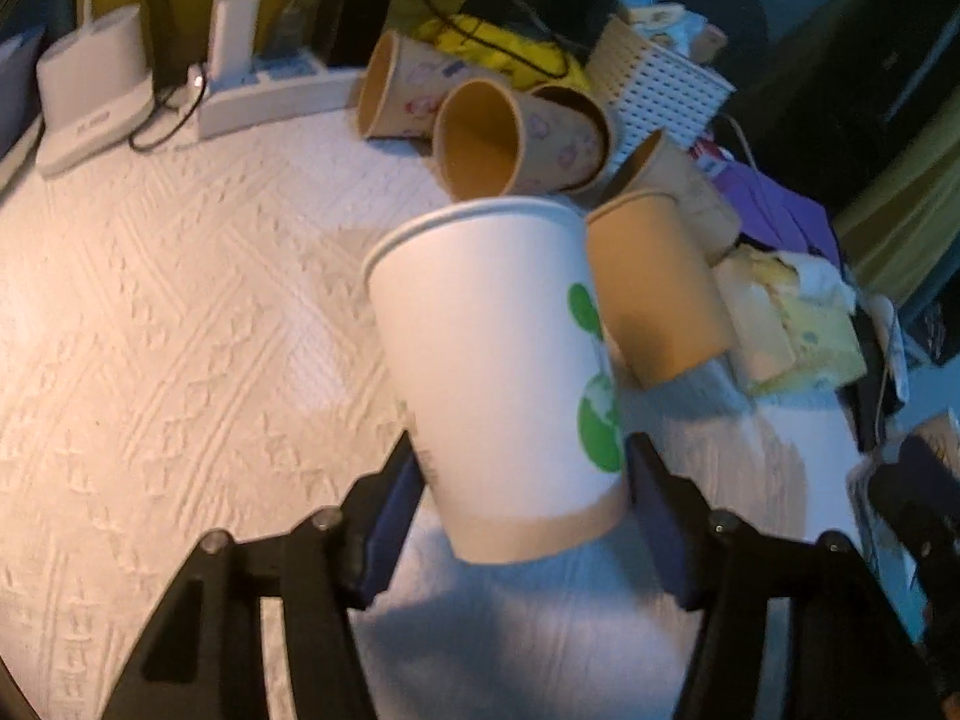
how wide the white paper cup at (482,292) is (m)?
0.052 meters.
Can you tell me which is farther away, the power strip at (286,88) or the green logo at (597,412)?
The power strip.
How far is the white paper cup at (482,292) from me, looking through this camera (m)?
0.087 meters.
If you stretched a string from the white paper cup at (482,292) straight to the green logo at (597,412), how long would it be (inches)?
1.5 inches.
